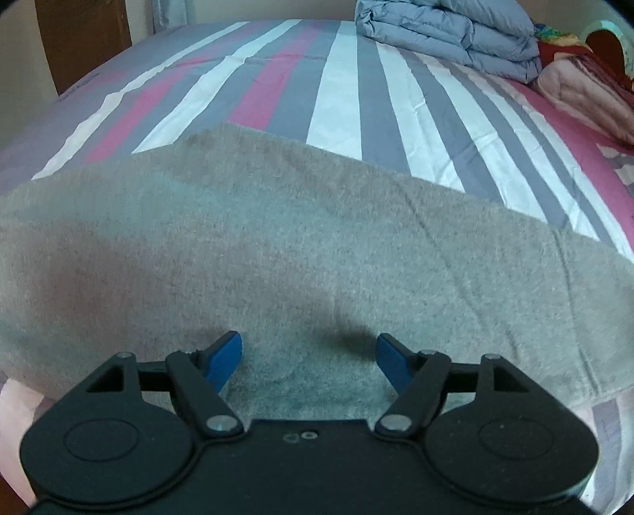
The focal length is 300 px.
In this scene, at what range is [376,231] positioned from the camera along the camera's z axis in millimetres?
197

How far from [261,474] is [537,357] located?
0.644 ft

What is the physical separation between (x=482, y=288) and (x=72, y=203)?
0.344m

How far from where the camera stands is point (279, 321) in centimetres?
15.7

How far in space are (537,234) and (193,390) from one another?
0.279 m

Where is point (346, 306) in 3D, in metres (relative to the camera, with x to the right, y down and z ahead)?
(0.020, 0.021, 0.164)

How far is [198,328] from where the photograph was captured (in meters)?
0.151

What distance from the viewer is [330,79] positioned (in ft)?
1.207

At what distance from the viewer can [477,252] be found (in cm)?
19.3

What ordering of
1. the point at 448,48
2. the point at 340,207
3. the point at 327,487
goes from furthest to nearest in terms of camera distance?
the point at 448,48 > the point at 340,207 > the point at 327,487

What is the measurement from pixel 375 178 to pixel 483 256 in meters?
0.104

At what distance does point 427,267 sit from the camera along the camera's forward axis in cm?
18.4

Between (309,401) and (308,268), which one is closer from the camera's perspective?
(309,401)

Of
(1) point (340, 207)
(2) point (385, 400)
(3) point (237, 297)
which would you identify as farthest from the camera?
(1) point (340, 207)

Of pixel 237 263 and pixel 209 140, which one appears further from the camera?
pixel 209 140

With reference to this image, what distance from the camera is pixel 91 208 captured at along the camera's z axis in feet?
0.619

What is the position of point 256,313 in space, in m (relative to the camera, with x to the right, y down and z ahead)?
(-0.031, 0.024, 0.158)

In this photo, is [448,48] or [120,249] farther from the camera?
[448,48]

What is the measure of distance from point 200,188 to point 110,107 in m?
0.373

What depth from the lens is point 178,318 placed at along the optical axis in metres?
0.152

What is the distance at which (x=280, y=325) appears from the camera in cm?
15.6

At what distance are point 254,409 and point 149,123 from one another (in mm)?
370

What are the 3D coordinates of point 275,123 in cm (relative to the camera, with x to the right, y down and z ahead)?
(-4.0, -16.0, 28.8)
